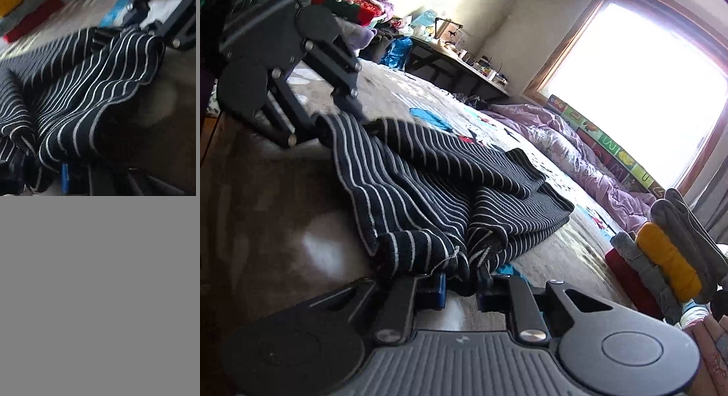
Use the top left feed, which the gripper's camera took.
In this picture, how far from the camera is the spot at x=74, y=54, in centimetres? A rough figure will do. It's about 22 centimetres away.
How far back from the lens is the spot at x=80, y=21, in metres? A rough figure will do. Estimated at 0.42 metres.
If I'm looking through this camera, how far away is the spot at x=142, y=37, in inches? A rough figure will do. Roughly 7 inches from the viewpoint.
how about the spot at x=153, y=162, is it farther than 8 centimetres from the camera yes
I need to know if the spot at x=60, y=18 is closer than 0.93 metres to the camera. yes
